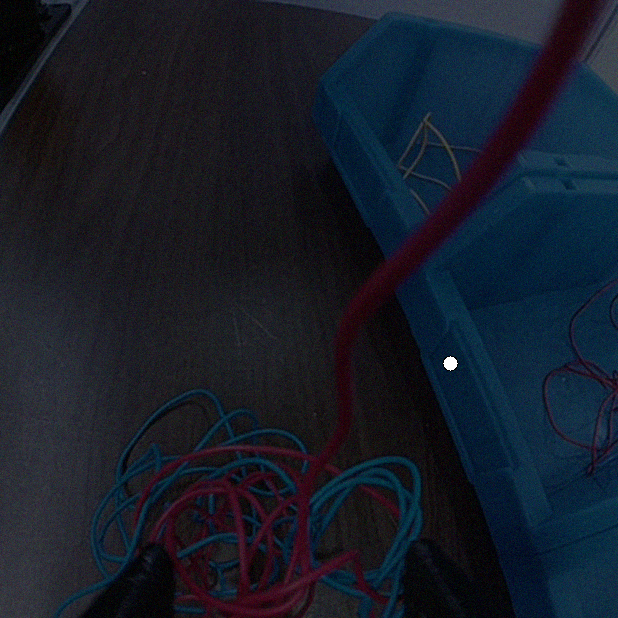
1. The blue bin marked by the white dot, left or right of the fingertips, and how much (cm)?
right by 7.9
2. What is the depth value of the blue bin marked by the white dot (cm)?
20.8
